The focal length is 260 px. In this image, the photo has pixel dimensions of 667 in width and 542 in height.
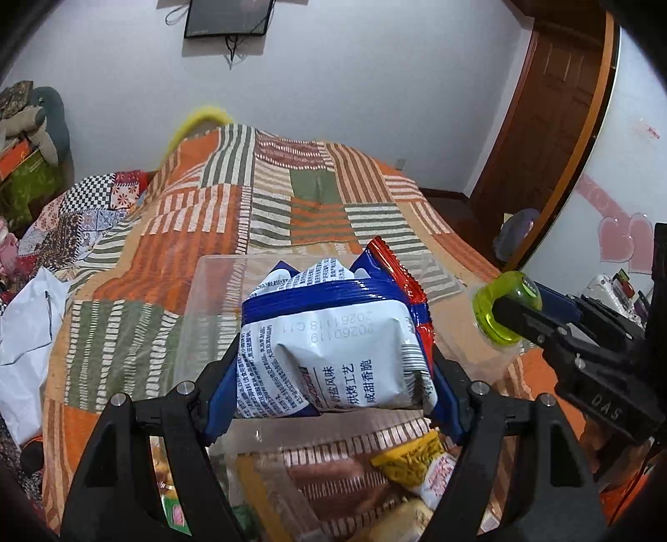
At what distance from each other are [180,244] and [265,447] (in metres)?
0.297

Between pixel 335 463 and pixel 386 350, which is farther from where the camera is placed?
pixel 335 463

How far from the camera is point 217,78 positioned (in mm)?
903

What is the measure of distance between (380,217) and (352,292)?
44.3 cm

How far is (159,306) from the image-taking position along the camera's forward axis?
8.61 inches

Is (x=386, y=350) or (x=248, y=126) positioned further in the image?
(x=248, y=126)

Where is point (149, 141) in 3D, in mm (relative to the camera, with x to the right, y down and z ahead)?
(-980, -680, 972)

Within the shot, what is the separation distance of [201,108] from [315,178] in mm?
996

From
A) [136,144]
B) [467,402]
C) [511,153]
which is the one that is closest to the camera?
[467,402]

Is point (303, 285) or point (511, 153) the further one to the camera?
point (511, 153)

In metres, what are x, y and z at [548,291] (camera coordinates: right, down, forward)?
(0.154, 0.016, 0.136)

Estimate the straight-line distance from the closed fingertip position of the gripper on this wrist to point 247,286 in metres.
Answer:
0.134

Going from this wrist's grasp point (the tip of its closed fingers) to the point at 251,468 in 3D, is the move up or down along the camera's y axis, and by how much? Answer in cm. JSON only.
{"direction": "down", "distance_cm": 10.0}

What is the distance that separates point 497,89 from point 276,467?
239.4 centimetres

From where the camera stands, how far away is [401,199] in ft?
1.833

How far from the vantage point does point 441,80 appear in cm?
123.9

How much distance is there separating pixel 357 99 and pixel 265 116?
1.740 ft

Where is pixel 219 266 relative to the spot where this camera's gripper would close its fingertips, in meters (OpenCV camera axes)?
(-0.105, -0.037, 0.088)

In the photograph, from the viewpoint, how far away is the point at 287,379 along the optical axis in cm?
8.3

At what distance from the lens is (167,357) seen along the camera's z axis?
0.185 m

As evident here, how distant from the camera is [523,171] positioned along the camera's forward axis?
1465mm

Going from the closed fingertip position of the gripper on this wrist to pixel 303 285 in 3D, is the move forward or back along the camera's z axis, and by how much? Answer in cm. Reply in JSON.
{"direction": "back", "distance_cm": 3.7}

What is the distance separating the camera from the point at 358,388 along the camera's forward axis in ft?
0.252

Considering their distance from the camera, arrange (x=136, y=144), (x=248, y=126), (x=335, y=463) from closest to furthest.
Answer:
(x=335, y=463)
(x=248, y=126)
(x=136, y=144)

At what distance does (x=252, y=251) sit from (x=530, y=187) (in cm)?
201.0

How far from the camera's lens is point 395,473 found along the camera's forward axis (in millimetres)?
141

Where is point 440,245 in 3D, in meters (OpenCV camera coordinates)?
(0.203, -0.045, 0.458)
